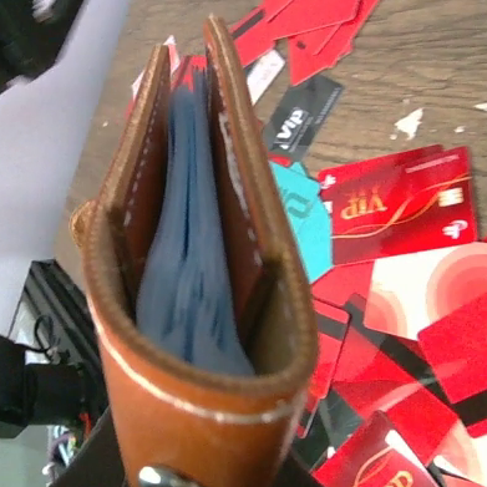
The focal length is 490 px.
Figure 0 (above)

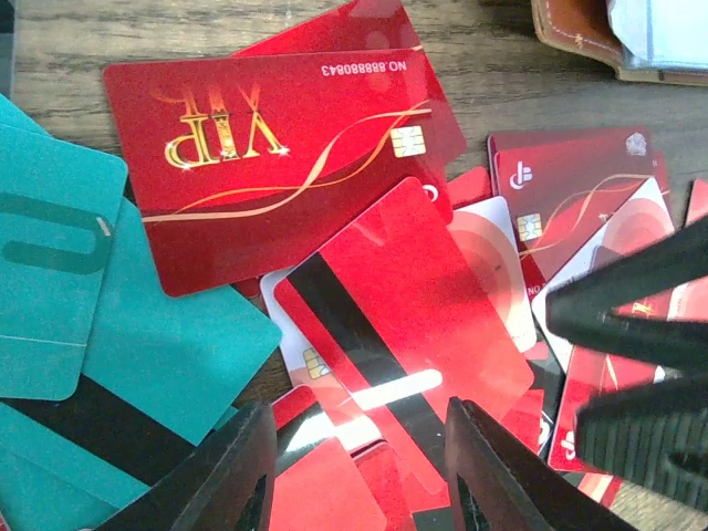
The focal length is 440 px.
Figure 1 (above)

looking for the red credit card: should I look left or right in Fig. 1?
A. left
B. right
A
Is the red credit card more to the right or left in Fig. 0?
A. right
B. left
A
